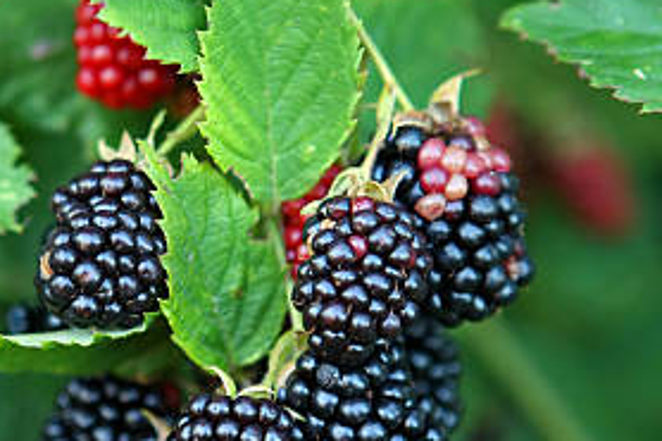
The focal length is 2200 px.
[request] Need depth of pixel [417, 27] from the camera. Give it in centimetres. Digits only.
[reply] 36.9
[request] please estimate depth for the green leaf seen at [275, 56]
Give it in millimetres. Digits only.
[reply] 294
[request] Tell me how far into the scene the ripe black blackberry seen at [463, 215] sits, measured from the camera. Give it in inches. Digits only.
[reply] 11.5
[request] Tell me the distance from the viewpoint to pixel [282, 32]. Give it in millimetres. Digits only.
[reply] 293
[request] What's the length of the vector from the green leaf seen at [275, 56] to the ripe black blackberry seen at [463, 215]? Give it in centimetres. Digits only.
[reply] 3.3
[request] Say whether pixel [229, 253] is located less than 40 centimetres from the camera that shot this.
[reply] yep
